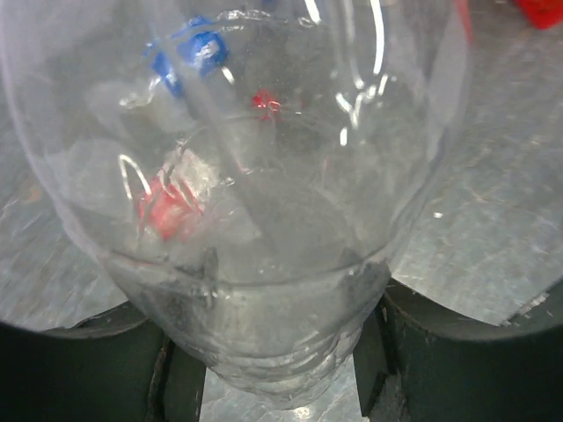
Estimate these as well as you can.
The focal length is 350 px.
| camera distance difference the surface at (x=24, y=293) vs the surface at (x=413, y=323) (inches) | 12.0 |
| the surface at (x=421, y=337)/the surface at (x=251, y=80) farther from lens | surface at (x=251, y=80) |
| camera depth of the surface at (x=61, y=348) (inches) | 1.7 |
| the surface at (x=522, y=229) z distance from camera (inches) | 16.4 |
